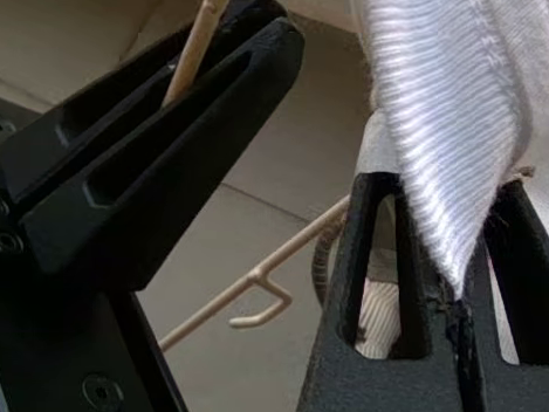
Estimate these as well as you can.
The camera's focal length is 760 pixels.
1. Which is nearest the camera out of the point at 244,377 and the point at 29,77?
point at 244,377
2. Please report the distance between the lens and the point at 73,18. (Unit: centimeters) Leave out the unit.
130
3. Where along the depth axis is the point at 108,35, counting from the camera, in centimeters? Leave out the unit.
126
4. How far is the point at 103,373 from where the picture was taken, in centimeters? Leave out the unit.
19
